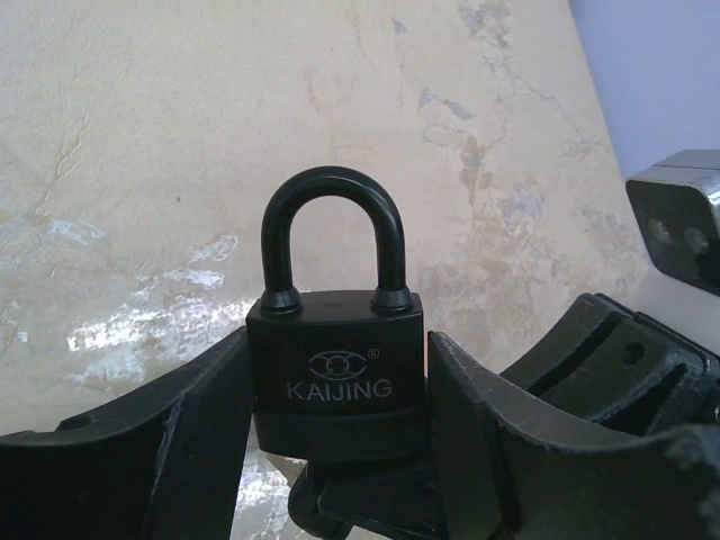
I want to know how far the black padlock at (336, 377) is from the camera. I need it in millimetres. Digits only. 125
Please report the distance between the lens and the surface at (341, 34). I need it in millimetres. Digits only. 364
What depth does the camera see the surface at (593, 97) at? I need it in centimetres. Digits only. 58.6
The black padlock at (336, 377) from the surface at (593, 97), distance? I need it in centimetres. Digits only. 61.9
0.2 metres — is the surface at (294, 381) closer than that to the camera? yes
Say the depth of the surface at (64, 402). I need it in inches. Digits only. 8.4
